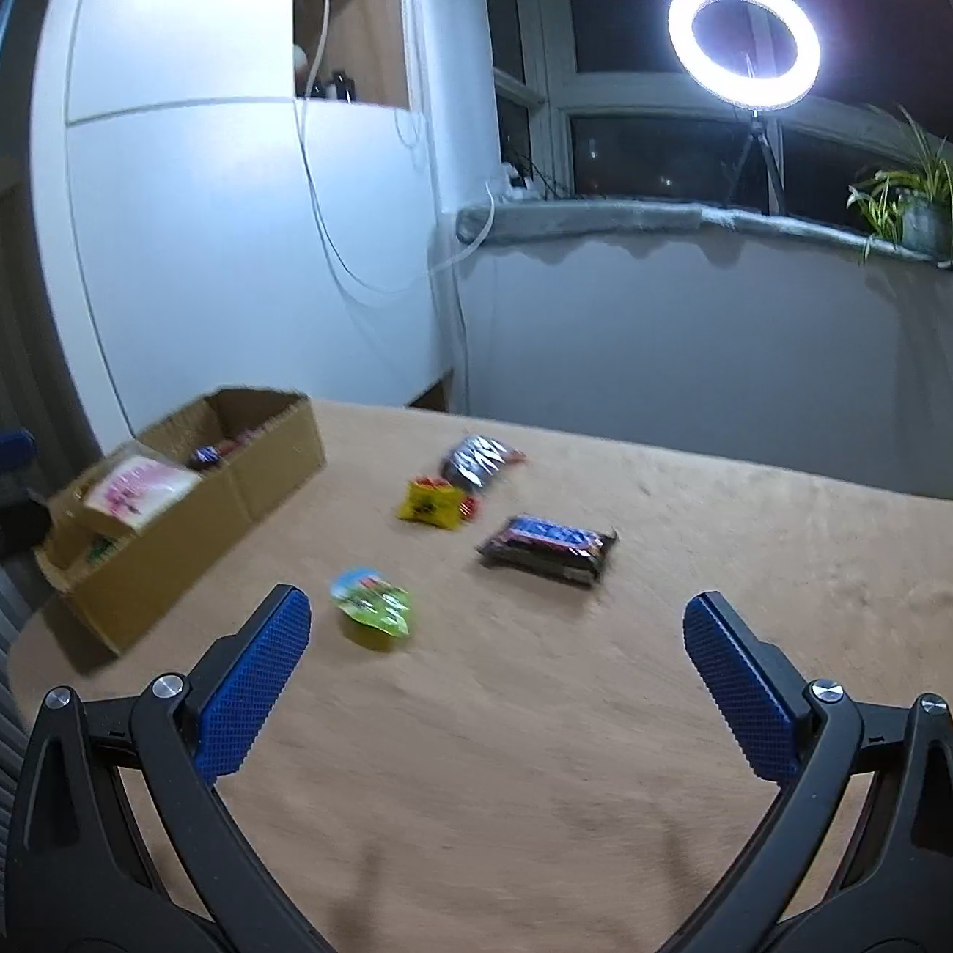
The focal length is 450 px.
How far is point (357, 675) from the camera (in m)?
0.20
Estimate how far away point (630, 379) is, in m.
0.75
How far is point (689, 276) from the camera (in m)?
0.62
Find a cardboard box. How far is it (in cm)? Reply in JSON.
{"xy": [197, 505], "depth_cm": 25.4}
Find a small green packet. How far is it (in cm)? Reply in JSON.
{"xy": [374, 604], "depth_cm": 22.5}
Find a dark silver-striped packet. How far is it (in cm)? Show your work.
Pixel: (481, 461)
Edges: (461, 440), (493, 480)
Size in pixels = √((493 − 461)² + (480 − 440)²) = 51 px
Physical size ≈ 3.8 cm
Depth = focal length × physical size / size in pixels = 450 × 3.8 / 51 = 33.5 cm
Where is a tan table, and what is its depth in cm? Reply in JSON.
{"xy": [626, 685], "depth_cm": 19.1}
